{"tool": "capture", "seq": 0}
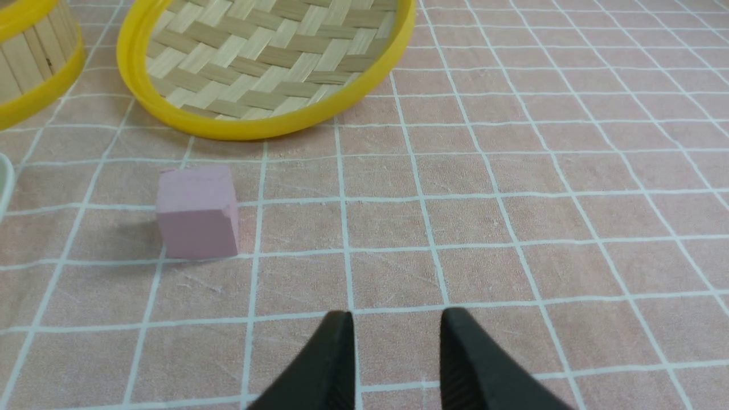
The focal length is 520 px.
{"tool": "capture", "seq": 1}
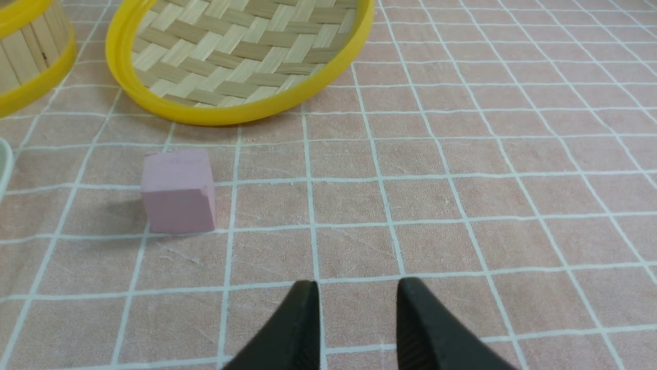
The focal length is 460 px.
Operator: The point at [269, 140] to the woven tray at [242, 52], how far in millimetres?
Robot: ~101 millimeters
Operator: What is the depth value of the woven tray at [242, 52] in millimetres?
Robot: ~388 millimeters
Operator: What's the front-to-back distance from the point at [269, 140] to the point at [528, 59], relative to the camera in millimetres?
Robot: ~100 millimeters
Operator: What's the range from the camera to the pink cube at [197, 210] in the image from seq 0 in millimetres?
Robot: ~248 millimeters
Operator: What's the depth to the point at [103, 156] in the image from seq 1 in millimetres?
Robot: ~312 millimeters
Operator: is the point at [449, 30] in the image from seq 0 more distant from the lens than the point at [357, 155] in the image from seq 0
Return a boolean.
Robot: True
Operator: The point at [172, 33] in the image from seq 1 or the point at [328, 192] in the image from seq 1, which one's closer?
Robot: The point at [328, 192] in the image from seq 1
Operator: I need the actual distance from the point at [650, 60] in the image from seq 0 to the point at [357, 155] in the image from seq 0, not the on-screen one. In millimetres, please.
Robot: ~286 millimeters
